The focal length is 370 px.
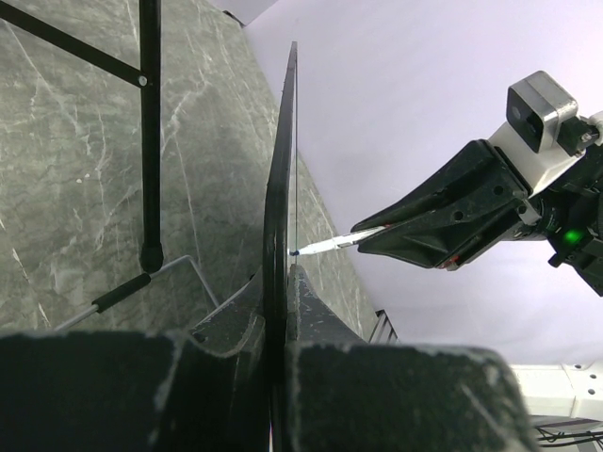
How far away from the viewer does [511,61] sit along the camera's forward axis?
2.126 ft

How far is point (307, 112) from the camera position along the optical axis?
2.619 feet

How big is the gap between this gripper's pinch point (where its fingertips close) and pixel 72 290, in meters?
0.196

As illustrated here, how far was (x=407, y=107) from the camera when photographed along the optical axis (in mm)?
724

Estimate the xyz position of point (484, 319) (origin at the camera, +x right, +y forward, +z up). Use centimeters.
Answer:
(37.7, 74.8, -18.7)

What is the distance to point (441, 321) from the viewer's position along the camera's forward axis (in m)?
0.781

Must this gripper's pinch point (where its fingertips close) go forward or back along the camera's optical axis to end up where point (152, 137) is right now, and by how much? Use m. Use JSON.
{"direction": "forward", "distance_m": 0.115}

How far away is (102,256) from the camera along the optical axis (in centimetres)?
29.3

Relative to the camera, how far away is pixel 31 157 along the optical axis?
27.6 centimetres

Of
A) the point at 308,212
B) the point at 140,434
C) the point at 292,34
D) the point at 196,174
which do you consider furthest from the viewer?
the point at 292,34

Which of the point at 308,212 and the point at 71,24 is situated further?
the point at 308,212

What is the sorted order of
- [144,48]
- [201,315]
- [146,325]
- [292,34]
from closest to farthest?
1. [144,48]
2. [146,325]
3. [201,315]
4. [292,34]

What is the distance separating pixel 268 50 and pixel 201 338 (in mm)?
844

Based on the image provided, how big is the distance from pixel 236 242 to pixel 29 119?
24.2 cm

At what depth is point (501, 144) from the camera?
0.947 ft

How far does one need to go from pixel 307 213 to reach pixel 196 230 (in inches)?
12.16

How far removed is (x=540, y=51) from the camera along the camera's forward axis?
2.068 feet

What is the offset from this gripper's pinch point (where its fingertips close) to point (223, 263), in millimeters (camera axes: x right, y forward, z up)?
(-81, 271, -22)

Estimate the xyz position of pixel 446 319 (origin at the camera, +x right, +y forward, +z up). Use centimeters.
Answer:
(30.9, 77.6, -19.3)

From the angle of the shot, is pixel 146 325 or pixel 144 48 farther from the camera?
pixel 146 325

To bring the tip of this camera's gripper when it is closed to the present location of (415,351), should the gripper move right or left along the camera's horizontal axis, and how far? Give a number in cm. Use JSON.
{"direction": "right", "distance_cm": 1.7}

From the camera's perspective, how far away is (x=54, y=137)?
0.298 metres

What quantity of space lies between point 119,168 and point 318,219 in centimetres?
43.2

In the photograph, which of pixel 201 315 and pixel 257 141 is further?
pixel 257 141

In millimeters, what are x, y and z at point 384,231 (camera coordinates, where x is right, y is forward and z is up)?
(67, 291, -2)

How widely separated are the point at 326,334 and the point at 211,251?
0.346m

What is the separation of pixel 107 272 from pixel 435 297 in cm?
66.2
